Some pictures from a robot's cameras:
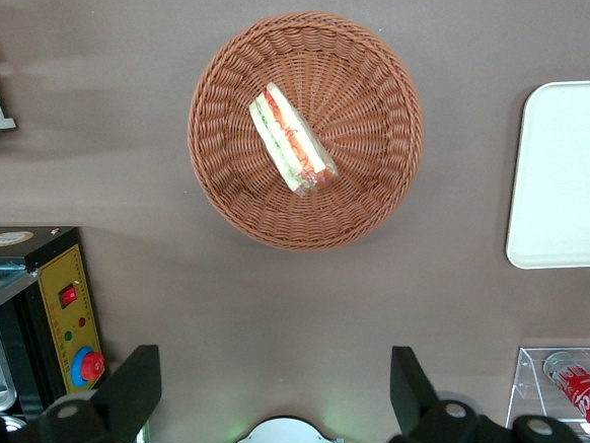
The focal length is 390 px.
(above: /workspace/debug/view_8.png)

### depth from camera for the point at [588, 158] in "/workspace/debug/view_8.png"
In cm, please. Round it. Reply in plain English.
Approximately 53 cm.

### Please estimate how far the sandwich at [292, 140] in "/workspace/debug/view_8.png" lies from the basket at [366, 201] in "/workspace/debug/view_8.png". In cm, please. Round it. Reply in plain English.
About 15 cm.

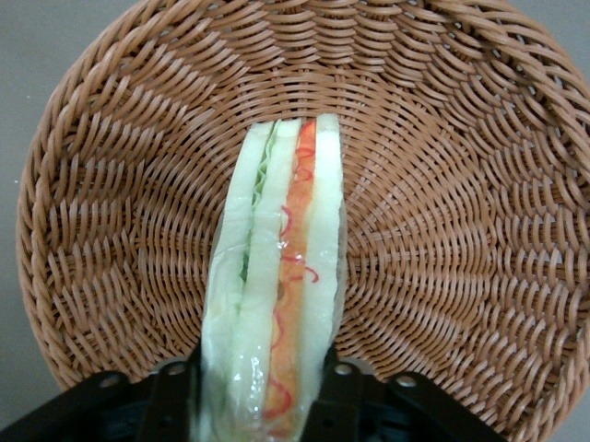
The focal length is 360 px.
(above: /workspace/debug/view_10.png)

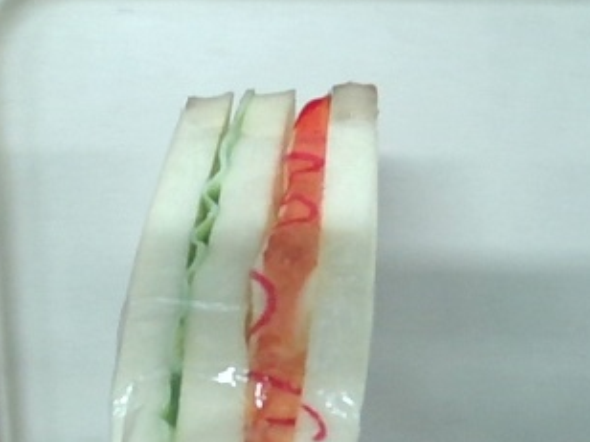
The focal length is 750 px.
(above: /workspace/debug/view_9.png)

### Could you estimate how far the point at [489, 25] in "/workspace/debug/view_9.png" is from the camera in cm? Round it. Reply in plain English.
Looks like 27 cm.

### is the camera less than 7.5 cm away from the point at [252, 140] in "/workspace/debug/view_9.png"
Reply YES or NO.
NO

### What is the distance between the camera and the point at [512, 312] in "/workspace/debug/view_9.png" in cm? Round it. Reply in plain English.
I'd say 28 cm.

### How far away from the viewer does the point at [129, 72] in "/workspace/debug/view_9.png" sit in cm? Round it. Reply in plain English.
It's about 28 cm away.

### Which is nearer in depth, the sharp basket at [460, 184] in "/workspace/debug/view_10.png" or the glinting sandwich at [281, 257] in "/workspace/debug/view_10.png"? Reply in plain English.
The glinting sandwich is the nearer one.

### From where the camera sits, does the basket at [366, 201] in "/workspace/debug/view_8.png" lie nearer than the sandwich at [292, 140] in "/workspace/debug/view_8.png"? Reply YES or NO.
NO

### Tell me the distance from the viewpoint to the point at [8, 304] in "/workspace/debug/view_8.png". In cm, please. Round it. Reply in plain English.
Roughly 49 cm.

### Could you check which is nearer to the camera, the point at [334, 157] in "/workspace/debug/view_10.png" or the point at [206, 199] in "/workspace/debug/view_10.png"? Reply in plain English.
The point at [334, 157] in "/workspace/debug/view_10.png" is nearer the lens.

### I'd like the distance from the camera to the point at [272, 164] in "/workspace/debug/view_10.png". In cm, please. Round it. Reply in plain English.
Around 16 cm.

